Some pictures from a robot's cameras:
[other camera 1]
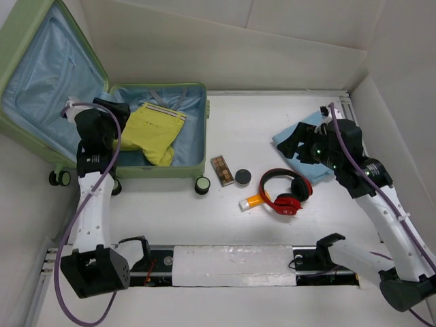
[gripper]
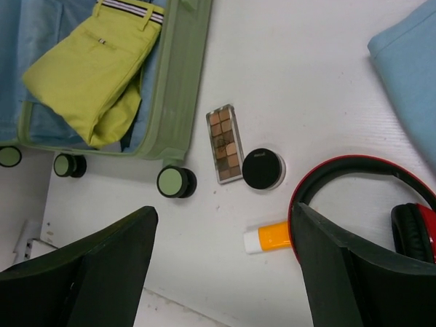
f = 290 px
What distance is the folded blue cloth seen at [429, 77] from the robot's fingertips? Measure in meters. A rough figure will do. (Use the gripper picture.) 0.32
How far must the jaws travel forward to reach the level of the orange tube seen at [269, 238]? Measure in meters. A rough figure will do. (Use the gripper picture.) 0.11
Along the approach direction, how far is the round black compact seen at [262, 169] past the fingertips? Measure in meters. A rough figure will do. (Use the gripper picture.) 0.20
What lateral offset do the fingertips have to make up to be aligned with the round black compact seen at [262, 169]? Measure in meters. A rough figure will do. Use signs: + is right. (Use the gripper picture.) 0.05
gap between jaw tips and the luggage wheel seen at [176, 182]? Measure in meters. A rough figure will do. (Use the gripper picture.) 0.34
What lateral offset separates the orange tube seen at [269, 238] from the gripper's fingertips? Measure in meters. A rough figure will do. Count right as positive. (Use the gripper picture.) 0.06
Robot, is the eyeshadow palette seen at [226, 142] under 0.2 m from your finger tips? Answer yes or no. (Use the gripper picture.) no
